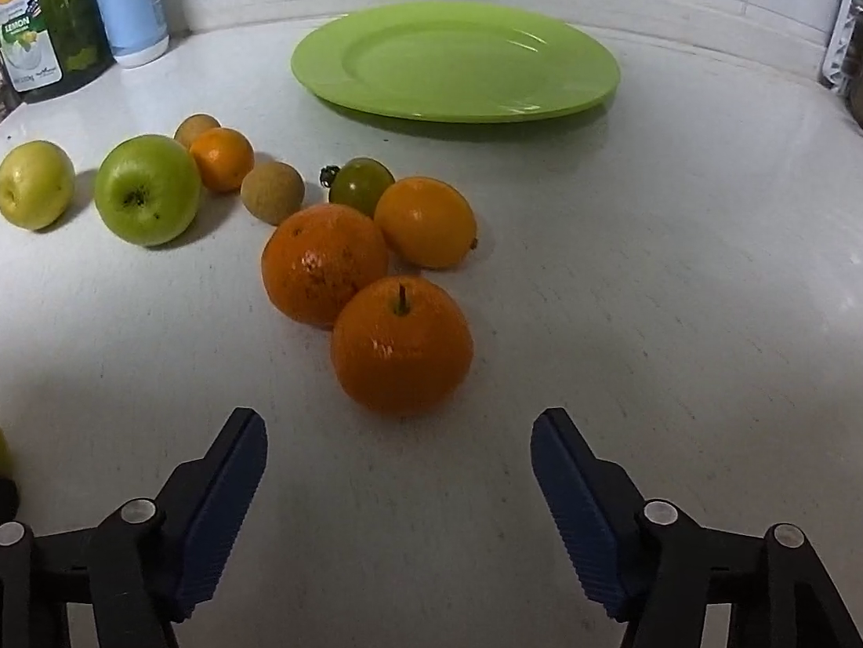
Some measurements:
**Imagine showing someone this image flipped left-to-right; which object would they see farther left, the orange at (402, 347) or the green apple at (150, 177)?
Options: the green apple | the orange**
the orange

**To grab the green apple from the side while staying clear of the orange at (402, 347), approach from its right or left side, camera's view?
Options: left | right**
left

